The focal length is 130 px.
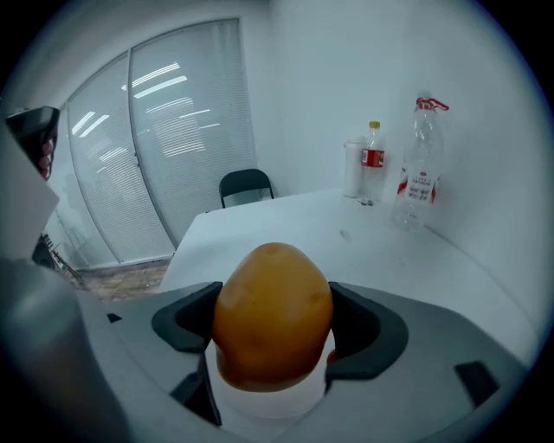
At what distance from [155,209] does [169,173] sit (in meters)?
0.440

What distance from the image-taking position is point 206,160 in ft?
3.531

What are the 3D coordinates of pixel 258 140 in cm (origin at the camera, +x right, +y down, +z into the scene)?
(-16.1, -72.6, 109.6)

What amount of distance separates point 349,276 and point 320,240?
9.5 cm

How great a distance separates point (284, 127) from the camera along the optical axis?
1.002 metres

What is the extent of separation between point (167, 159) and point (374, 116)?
152.0 cm

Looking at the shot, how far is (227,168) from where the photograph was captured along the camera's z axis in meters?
1.160

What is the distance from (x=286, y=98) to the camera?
80.0 centimetres

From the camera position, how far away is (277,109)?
3.256 ft

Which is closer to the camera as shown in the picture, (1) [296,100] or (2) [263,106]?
(1) [296,100]

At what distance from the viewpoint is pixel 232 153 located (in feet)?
3.644

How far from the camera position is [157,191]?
1061mm

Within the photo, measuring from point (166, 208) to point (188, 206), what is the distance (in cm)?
26.0

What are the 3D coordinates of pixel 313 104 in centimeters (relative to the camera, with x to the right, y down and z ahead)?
(20.5, -61.9, 55.4)

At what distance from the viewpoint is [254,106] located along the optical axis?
943 mm

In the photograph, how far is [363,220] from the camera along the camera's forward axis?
30.5cm

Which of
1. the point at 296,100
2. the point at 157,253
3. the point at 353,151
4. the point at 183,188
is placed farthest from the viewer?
the point at 157,253

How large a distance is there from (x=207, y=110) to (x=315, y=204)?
4.130 ft

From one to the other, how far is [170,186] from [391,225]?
5.279ft

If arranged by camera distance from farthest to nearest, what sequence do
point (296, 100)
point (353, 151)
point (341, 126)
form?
1. point (296, 100)
2. point (341, 126)
3. point (353, 151)

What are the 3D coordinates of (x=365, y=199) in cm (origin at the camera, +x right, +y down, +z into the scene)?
(31.3, -6.9, 40.0)

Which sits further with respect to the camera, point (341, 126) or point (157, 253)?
point (157, 253)

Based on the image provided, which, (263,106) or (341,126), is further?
(263,106)
